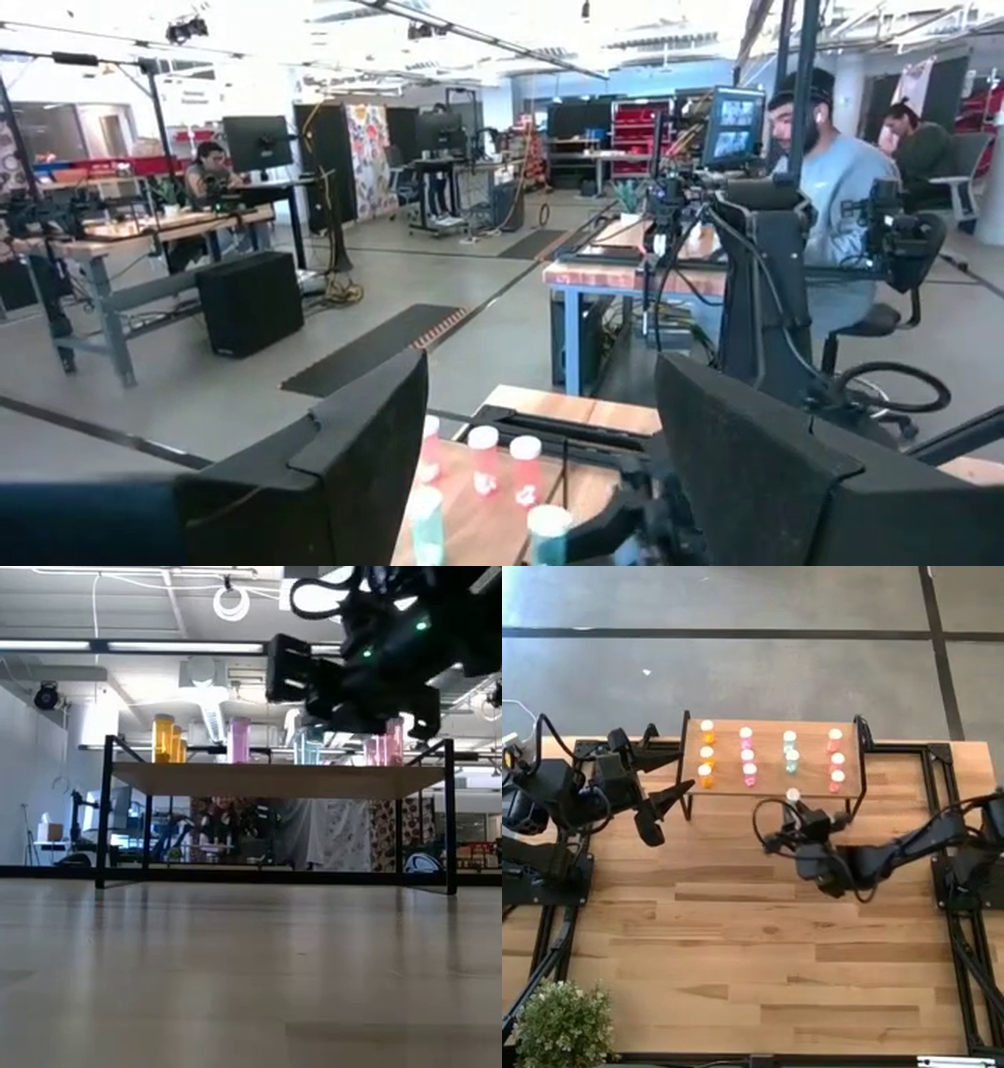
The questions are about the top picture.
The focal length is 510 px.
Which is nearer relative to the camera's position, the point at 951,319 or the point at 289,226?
the point at 951,319

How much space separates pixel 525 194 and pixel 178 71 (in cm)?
396.1

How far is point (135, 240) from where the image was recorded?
2920 millimetres

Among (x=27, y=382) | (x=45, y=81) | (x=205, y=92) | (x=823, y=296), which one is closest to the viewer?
(x=823, y=296)

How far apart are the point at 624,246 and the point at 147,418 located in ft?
8.361

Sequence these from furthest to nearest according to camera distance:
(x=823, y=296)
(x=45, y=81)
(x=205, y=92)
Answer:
1. (x=205, y=92)
2. (x=45, y=81)
3. (x=823, y=296)

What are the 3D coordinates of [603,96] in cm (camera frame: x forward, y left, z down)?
(580.8, -112.2, -218.1)

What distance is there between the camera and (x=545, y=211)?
20.910 ft

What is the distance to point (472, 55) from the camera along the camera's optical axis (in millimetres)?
5875

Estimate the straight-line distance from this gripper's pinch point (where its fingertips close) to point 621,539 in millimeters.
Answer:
290

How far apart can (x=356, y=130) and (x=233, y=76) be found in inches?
53.22

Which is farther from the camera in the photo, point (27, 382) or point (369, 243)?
point (369, 243)

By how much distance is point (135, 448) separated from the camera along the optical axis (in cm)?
234.9

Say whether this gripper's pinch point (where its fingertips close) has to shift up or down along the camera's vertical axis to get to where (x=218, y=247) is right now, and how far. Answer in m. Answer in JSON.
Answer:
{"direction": "up", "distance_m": 0.302}

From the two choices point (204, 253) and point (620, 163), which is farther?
point (620, 163)

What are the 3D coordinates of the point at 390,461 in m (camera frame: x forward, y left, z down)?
(0.080, 0.018, 0.027)

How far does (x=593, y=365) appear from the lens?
8.080 feet

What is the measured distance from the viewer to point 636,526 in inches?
13.59

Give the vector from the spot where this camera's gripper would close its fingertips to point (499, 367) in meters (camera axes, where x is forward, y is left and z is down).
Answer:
(2.843, 0.043, 0.442)

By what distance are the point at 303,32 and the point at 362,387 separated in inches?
259.77

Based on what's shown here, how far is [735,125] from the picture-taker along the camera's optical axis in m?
2.910

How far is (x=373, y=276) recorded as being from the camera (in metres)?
4.839

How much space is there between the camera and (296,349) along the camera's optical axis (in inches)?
131.29

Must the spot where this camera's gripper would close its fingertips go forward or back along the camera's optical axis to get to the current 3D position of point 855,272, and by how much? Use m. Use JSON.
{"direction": "forward", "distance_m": 1.395}

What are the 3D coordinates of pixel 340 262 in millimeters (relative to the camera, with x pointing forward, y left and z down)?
(4900, 1583, -247)

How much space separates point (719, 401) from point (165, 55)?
20.860 feet

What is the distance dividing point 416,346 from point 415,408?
10.670ft
